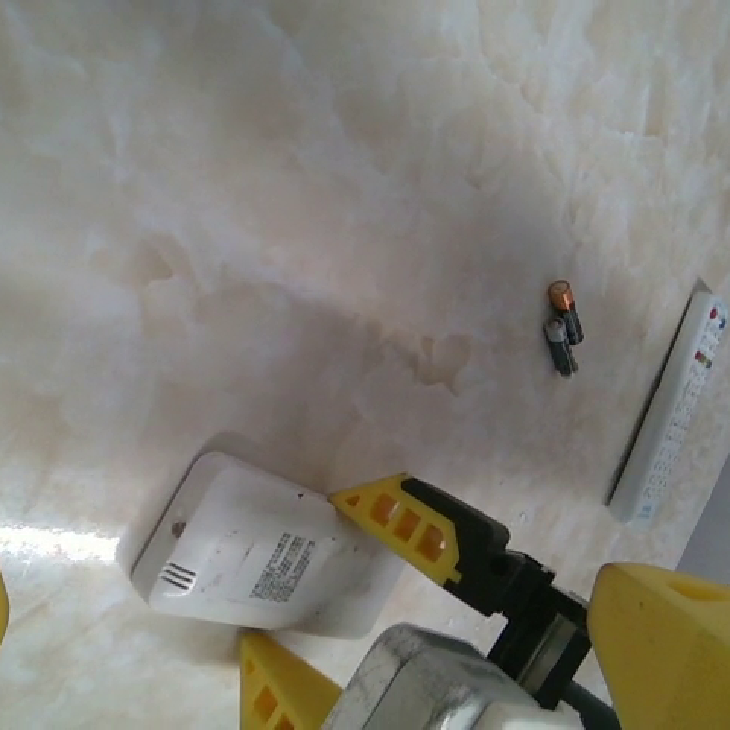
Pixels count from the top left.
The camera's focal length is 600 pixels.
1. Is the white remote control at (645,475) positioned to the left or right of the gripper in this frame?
right
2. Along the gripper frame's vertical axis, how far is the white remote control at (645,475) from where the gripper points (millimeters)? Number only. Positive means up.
-189
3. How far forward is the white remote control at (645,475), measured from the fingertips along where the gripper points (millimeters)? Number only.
292
